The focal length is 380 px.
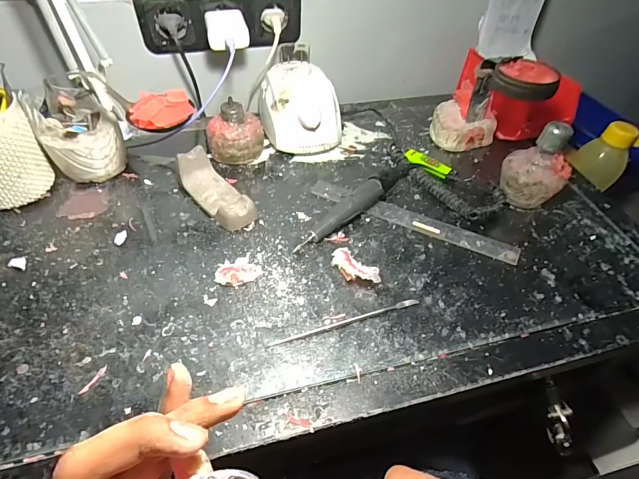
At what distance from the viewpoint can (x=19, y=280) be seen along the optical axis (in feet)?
1.285

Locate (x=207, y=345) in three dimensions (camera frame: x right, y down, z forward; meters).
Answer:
(-0.104, 0.099, 0.356)

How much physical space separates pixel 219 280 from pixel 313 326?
11.1 cm

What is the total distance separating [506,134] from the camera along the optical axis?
0.579 m

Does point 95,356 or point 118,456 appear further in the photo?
point 95,356

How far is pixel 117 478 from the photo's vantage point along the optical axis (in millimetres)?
175

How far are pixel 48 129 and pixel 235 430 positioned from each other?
390mm

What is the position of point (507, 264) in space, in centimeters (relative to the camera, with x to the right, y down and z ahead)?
(21.4, 2.8, 43.7)

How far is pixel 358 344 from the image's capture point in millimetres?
365

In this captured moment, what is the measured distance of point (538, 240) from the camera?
1.524 feet

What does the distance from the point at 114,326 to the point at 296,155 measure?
1.048 ft

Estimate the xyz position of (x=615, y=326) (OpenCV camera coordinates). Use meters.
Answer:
(0.304, 0.089, 0.393)

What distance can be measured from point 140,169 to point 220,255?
19.3 centimetres

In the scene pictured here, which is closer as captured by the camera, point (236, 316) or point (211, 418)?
point (211, 418)

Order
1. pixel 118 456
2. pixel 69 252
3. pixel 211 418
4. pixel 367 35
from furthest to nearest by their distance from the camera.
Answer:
pixel 367 35 > pixel 69 252 > pixel 211 418 > pixel 118 456

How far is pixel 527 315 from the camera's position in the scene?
0.396 meters

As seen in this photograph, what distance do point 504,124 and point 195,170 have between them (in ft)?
1.497

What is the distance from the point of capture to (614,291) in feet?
1.376

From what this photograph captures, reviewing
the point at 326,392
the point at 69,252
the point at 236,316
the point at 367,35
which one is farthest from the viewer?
the point at 367,35

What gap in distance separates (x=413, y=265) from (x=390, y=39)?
468 millimetres

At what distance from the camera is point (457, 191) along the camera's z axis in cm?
51.8

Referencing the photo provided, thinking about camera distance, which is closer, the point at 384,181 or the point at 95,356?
the point at 95,356

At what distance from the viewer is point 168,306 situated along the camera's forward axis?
38.2 centimetres
